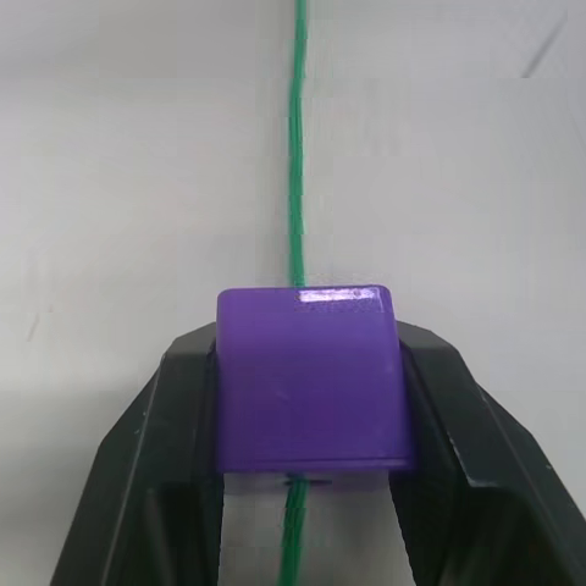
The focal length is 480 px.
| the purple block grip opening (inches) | 1 |
